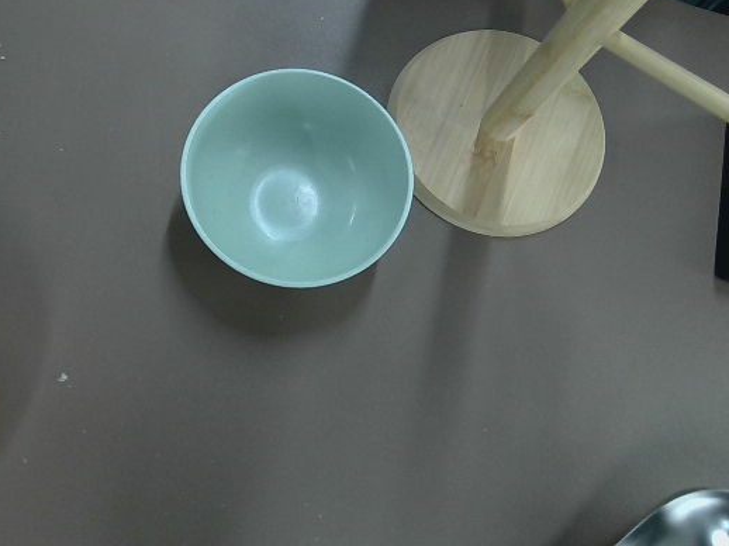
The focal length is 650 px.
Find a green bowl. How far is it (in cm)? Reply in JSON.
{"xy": [299, 166], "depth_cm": 42.5}
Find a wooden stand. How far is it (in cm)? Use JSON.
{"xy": [496, 110], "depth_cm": 41.3}
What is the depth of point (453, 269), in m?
0.420
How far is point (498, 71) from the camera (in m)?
0.454
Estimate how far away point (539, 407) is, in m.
0.397
